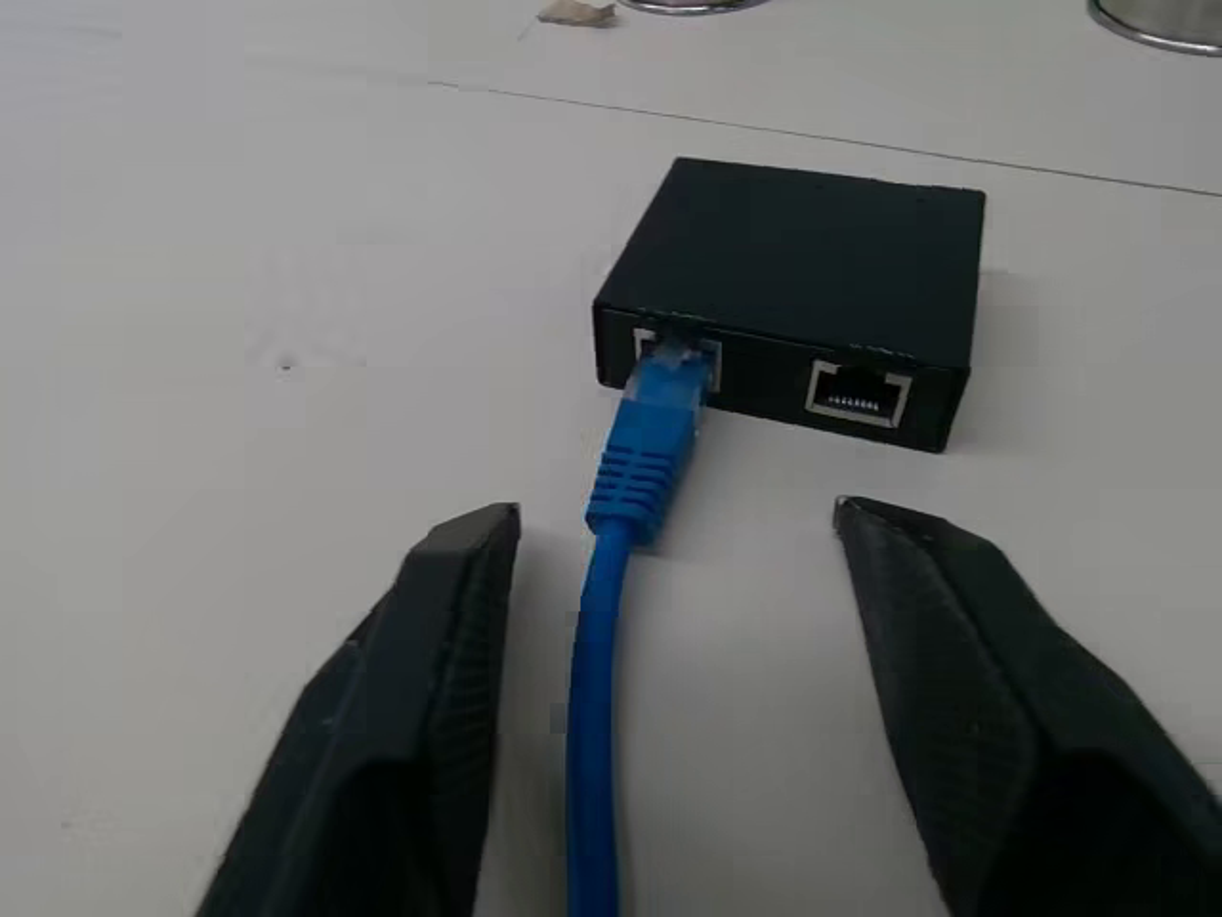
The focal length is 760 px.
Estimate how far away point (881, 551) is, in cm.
8.8
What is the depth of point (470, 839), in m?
0.07
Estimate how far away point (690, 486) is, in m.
0.12
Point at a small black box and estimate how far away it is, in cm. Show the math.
Location: (825, 287)
Opposite edges: (606, 281), (972, 323)
Apparent size = √((972 - 606)² + (323 - 281)²) = 368 px
Real size ≈ 5.6 cm
Distance from the camera = focal length × real size / apparent size = 760 × 5.6 / 368 = 11.6 cm
